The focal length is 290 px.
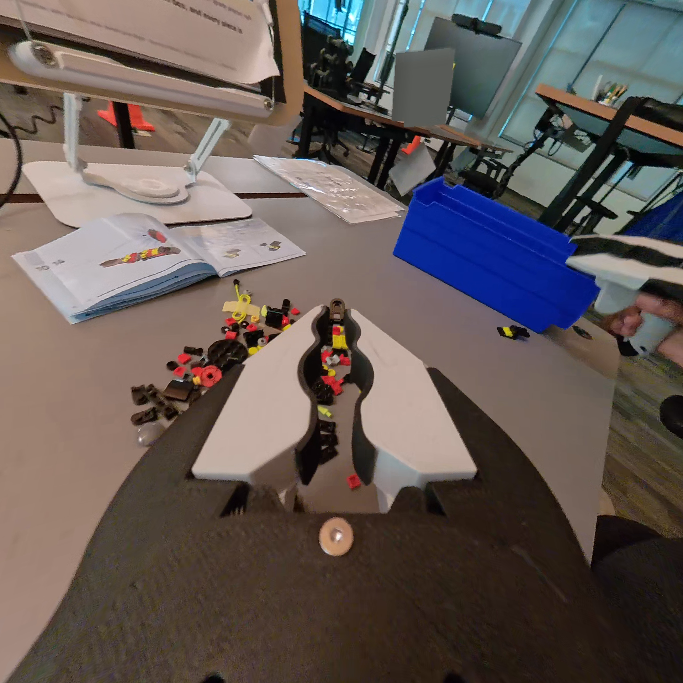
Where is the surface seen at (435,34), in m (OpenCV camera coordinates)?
(1.514, -4.963, 4.629)

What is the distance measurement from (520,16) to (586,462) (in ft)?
24.612

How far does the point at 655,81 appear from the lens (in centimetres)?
416.5

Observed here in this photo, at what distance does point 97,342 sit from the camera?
21.7 centimetres

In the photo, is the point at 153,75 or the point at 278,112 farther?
the point at 278,112

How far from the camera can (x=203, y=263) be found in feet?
0.934

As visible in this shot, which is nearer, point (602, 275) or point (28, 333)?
point (28, 333)

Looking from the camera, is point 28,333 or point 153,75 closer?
point 28,333

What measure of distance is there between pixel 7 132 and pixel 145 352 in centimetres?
269.3

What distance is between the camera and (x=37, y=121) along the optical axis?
1946 mm

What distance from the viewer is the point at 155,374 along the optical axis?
215 mm

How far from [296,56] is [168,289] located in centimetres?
33.1

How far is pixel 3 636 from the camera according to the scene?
0.383 feet

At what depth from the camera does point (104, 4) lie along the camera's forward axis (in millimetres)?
219

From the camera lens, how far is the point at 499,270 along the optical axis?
1.376ft

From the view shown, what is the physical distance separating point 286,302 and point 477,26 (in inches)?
258.44

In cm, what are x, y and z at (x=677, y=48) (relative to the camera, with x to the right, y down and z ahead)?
(463.1, -404.2, 395.4)

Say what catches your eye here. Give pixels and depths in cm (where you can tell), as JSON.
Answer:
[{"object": "white stand", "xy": [140, 192], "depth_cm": 36.2}, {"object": "grey table", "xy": [74, 369], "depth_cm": 19.8}, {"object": "blue bin", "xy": [487, 255], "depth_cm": 41.5}, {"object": "clear plastic bag", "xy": [329, 188]}, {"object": "open instruction booklet", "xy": [122, 258], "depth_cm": 26.4}]
